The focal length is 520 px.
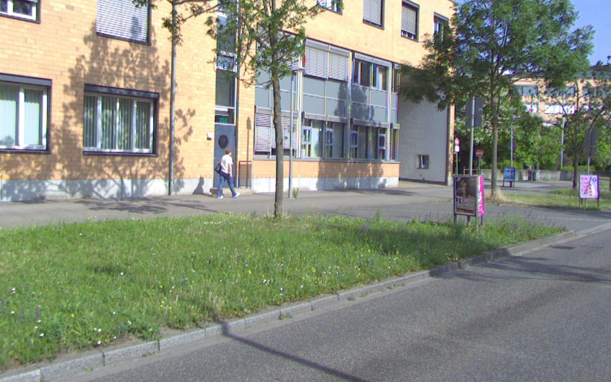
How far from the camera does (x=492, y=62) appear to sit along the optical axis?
20.6m

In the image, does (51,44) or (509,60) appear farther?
(509,60)

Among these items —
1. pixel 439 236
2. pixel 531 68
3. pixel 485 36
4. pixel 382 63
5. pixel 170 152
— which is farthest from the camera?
pixel 382 63

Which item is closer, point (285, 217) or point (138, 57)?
point (285, 217)

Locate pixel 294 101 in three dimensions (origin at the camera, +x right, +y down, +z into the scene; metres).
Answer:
(-0.51, -3.67, 22.51)

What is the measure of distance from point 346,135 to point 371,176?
283 cm

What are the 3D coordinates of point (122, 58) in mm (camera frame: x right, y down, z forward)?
(-5721, -4000, 15689)

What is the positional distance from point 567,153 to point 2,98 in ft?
246

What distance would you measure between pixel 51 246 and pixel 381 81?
23268 millimetres

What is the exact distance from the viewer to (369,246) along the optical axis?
8497 millimetres

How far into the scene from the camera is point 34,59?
13.5 meters

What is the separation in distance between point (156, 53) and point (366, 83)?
1281 centimetres

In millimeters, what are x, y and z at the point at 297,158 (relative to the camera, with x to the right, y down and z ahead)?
(-396, -1318, 22646)

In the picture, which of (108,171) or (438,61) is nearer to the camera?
(108,171)

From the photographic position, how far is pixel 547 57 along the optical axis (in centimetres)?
2197

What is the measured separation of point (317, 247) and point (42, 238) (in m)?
4.37

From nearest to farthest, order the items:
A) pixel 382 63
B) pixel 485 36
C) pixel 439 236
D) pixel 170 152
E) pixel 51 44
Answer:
pixel 439 236 → pixel 51 44 → pixel 170 152 → pixel 485 36 → pixel 382 63

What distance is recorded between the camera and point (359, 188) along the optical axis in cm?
2476

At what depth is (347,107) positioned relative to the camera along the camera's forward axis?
25.6 metres

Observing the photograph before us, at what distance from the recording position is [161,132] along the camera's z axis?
55.9ft

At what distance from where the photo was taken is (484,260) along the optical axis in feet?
30.7

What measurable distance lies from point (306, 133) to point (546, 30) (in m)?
9.71

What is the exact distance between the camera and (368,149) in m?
27.2
